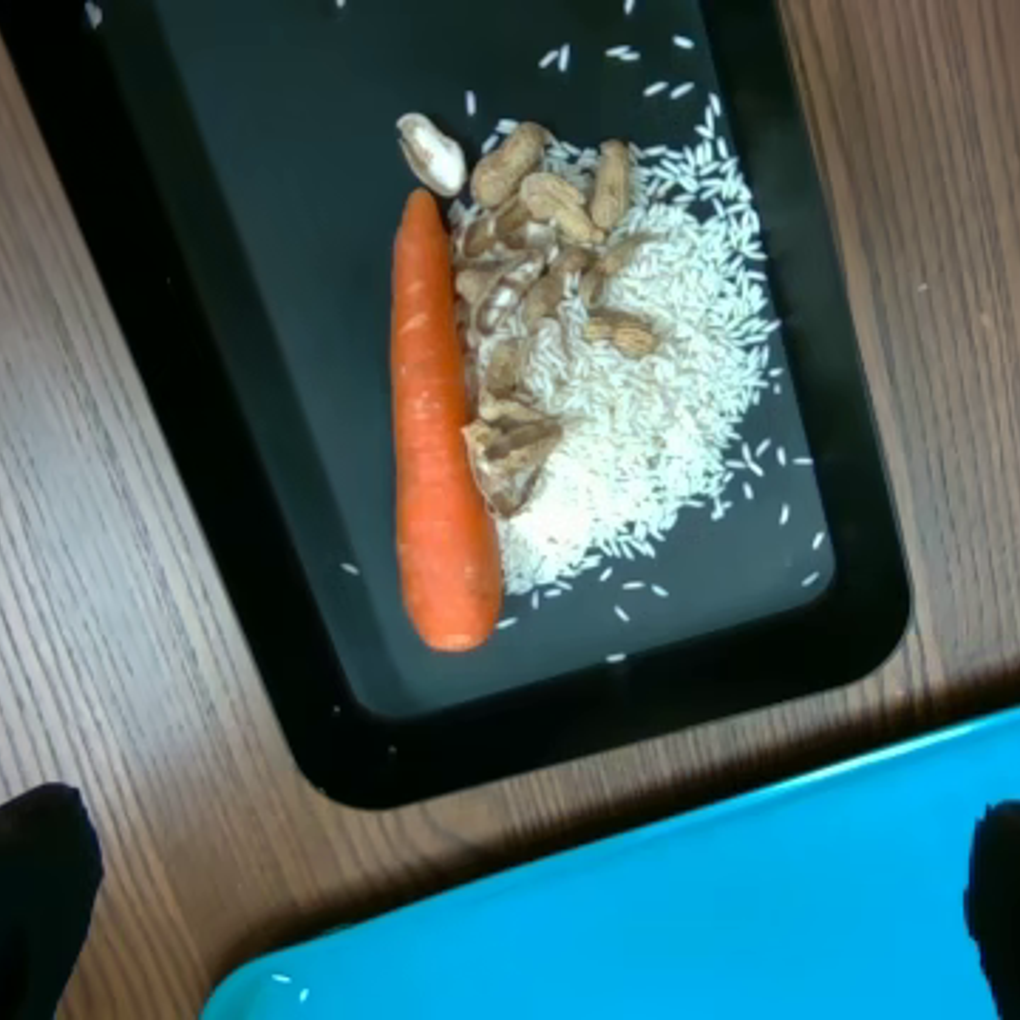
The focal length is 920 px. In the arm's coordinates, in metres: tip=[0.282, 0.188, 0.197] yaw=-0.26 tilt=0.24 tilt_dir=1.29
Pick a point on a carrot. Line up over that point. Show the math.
Carrot: at (440, 514)
Where the gripper would land: (532, 495)
Gap right in the image ≈ -0.026 m
Gap up in the image ≈ -0.006 m
Image right, in the arm's axes = (cos(yaw), sin(yaw)) = (cos(-0.26), sin(-0.26)) = (0.966, -0.257)
Image up, in the arm's axes = (-sin(yaw), cos(yaw)) = (0.257, 0.966)
Move = gap right · image right + gap up · image up = -0.026 · (0.966, -0.257) + (-0.006) · (0.257, 0.966) = (-0.027, 0.001) m
New position = tip + move = (0.282, 0.188) + (-0.027, 0.001) = (0.255, 0.189) m
Length of the move = √((-0.027)² + 0.001²) = 0.027 m
Lined up to begin with (within 0.02 m)? 0.027 ≥ 0.02, so no
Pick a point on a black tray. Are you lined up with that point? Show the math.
Black tray: at (213, 103)
Where the gripper would land: (532, 495)
Gap right in the image ≈ -0.095 m
Gap up in the image ≈ 0.110 m
Image right, in the arm's axes = (cos(yaw), sin(yaw)) = (cos(-0.26), sin(-0.26)) = (0.966, -0.257)
Image up, in the arm's axes = (-sin(yaw), cos(yaw)) = (0.257, 0.966)
Move = gap right · image right + gap up · image up = -0.095 · (0.966, -0.257) + 0.110 · (0.257, 0.966) = (-0.064, 0.131) m
New position = tip + move = (0.282, 0.188) + (-0.064, 0.131) = (0.218, 0.319) m
Length of the move = √((-0.064)² + 0.131²) = 0.146 m
Lined up (within 0.02 m)? 0.146 ≥ 0.02, so no
